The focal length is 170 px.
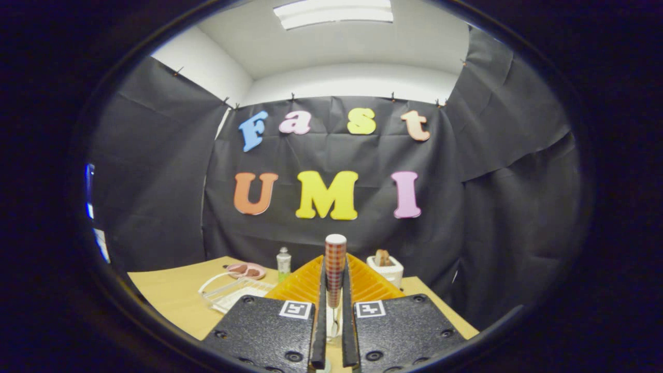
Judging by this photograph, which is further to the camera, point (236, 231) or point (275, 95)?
point (275, 95)

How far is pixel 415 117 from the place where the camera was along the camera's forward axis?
1.03 metres

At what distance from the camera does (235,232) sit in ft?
2.94

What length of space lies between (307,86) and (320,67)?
498 millimetres

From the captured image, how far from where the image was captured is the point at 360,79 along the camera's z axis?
1245 mm

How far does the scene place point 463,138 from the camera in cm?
80.5

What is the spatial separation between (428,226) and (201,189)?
154.8 centimetres

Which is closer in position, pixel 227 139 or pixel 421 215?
pixel 421 215

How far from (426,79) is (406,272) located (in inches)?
80.16

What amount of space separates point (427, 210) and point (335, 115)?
0.94 m

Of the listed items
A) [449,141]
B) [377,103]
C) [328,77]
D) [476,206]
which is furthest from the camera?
[328,77]

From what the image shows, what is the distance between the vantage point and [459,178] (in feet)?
2.91

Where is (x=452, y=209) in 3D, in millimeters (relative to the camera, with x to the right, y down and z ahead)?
(729, 134, 857)

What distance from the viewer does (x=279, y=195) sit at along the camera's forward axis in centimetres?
95.4

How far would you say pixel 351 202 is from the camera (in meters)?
0.93

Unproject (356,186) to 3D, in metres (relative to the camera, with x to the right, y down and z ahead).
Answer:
(0.116, -0.027, 0.950)

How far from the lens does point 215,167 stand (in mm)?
979

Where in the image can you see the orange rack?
[364,283]
